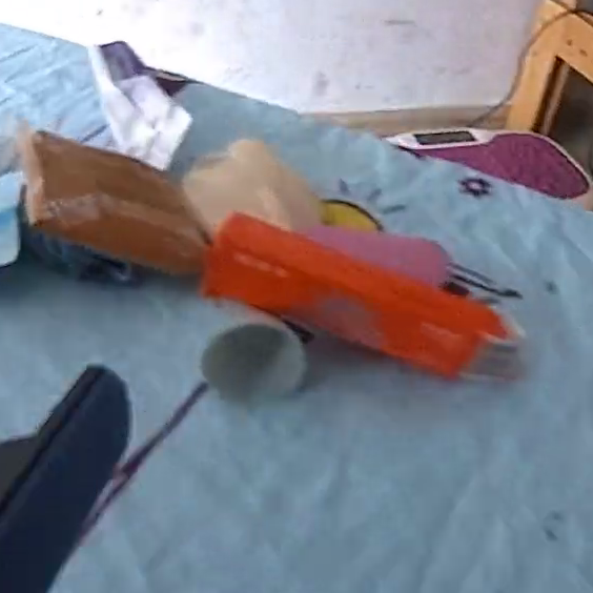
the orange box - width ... 2.7 centimetres
